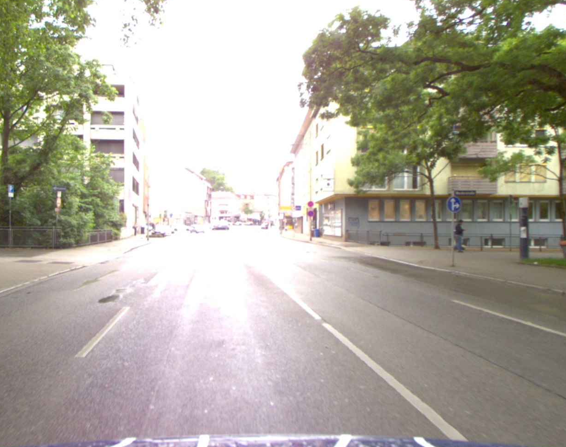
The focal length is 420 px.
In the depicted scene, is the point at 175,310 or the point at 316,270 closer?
the point at 175,310

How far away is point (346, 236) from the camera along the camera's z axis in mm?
35440

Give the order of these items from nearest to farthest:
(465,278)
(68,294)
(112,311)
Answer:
1. (112,311)
2. (68,294)
3. (465,278)

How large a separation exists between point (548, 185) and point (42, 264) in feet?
125

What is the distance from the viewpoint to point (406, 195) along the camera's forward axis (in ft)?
116

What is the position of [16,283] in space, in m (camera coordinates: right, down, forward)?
(-7.33, 1.67, 10.36)

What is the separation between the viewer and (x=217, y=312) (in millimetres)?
7781

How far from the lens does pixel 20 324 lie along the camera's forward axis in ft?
21.2

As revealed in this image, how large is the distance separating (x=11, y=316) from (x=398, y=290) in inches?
348

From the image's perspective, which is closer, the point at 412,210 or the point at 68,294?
the point at 68,294

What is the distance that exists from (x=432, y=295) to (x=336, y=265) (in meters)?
6.47

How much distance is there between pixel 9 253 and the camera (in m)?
18.9

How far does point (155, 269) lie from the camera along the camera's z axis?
48.5ft

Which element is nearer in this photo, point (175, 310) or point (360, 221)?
point (175, 310)

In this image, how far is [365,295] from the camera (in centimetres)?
1009

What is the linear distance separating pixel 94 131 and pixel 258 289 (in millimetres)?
39013

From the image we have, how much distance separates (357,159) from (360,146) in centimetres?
112

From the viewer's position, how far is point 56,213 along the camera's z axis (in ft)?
75.8

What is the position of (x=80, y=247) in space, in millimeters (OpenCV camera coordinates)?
(-11971, 1419, 22858)

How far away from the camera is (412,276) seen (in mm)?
14265

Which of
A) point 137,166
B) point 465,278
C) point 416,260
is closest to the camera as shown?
point 465,278

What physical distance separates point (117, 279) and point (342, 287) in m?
6.50

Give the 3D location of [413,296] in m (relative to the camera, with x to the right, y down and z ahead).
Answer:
(2.85, 1.69, 10.34)
